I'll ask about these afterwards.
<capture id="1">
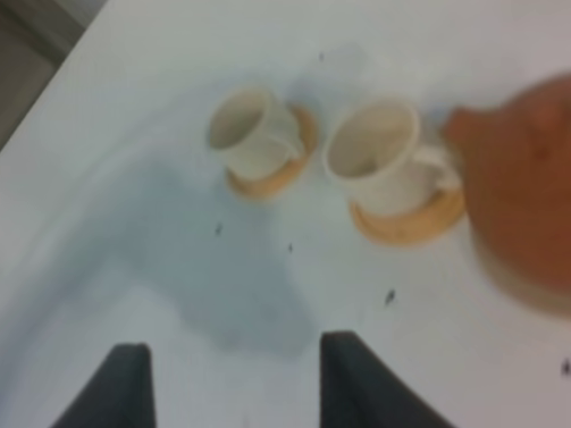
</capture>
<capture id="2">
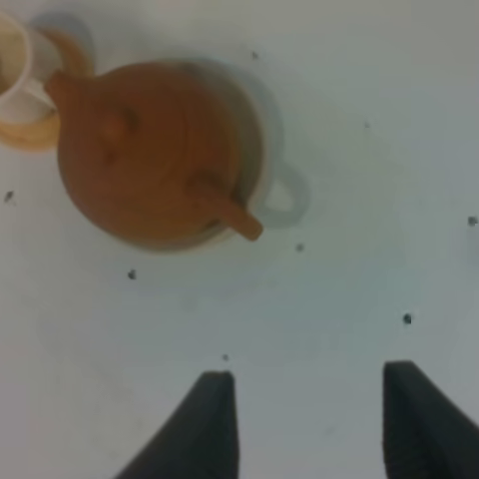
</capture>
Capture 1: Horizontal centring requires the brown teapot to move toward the left.
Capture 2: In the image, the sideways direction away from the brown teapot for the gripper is right.
